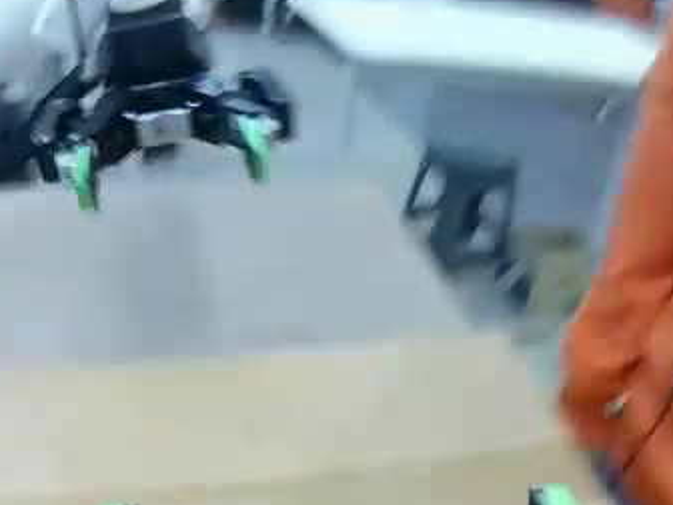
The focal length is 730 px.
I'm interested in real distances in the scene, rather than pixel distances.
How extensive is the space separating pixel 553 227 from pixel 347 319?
196.0 centimetres

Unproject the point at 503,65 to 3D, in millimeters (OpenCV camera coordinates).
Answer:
(371, -418, 1547)

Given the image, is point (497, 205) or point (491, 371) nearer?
point (491, 371)

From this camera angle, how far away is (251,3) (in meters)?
4.726

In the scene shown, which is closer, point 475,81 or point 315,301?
point 315,301

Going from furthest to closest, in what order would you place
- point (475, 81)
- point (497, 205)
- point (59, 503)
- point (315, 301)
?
1. point (497, 205)
2. point (475, 81)
3. point (315, 301)
4. point (59, 503)

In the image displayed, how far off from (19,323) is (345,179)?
461 mm

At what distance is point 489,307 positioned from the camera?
2229 mm

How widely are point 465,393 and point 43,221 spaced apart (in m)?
0.528

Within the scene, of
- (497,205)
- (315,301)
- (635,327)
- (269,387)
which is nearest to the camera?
(269,387)

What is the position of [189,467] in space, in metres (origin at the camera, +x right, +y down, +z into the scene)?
(-0.077, 0.112, 0.361)

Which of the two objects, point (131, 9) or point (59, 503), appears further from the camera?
point (131, 9)

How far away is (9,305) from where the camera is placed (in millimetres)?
620

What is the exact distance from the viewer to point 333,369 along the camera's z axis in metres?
0.437

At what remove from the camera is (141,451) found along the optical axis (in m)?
0.368

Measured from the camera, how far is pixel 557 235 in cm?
242.9

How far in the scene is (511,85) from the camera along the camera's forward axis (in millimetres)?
1579

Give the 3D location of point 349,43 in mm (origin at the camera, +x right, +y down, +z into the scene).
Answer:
(30, -449, 1512)

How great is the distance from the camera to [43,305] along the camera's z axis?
62.6 centimetres

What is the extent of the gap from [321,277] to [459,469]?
1.178 feet

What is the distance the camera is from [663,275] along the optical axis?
0.486m

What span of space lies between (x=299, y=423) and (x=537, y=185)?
220.7 cm

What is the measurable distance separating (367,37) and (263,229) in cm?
91.4
